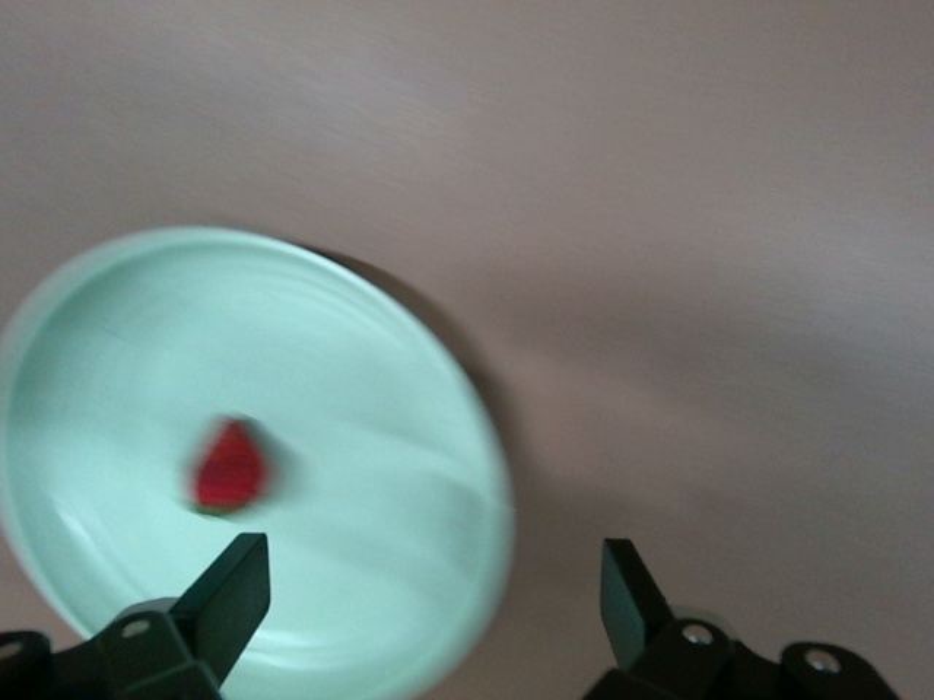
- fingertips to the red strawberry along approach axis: 2in.
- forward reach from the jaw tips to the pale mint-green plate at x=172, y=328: 2in.
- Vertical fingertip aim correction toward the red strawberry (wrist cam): Up.
